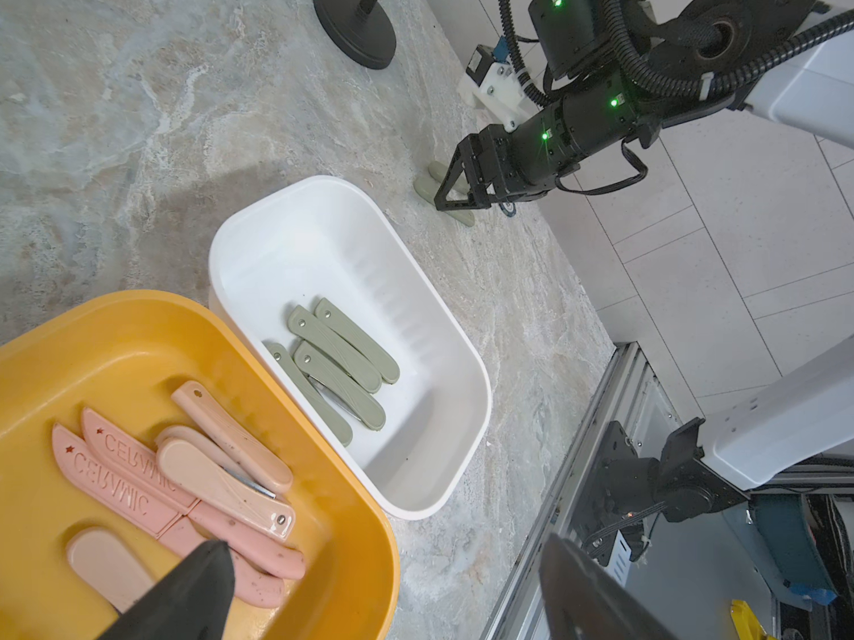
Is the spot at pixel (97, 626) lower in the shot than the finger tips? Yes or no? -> Yes.
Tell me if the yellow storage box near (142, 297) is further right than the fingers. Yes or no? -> No.
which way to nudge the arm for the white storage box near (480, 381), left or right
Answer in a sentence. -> That's right.
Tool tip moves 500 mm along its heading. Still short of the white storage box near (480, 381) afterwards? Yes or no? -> No.
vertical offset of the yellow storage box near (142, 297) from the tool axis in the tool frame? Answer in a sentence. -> You need 11 mm up.
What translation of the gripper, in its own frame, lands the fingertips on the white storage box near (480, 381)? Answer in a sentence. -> It's 79 mm right, 106 mm down and 226 mm forward in the gripper's frame.
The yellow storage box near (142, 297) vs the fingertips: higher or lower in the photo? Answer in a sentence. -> The yellow storage box near (142, 297) is higher in the photo.
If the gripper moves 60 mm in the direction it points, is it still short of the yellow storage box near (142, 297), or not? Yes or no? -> Yes.
